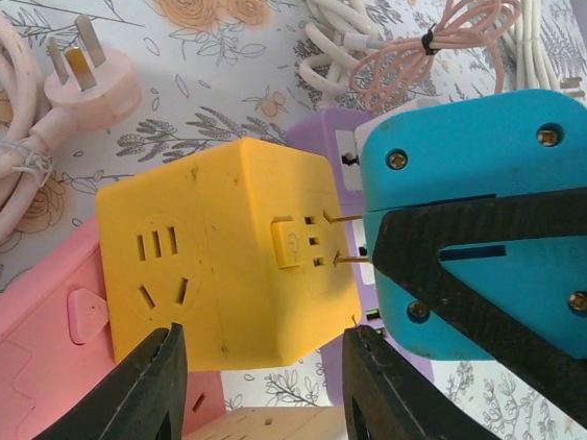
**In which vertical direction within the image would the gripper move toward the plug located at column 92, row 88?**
Up.

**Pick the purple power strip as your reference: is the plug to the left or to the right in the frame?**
Left.

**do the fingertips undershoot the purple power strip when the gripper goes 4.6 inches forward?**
Yes.

